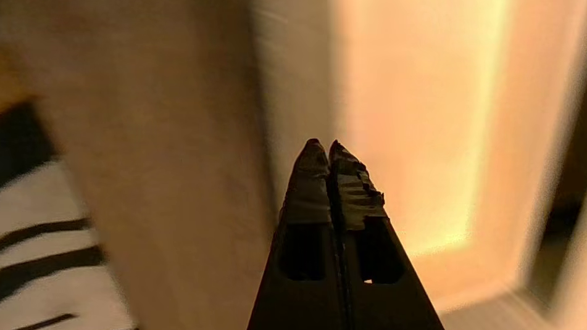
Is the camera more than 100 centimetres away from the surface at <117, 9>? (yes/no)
No

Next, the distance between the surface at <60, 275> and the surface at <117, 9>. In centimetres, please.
About 41.0 centimetres

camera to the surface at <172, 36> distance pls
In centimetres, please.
About 53.0 centimetres

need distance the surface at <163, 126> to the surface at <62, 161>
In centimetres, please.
About 14.5 centimetres

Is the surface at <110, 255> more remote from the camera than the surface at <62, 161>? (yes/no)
Yes

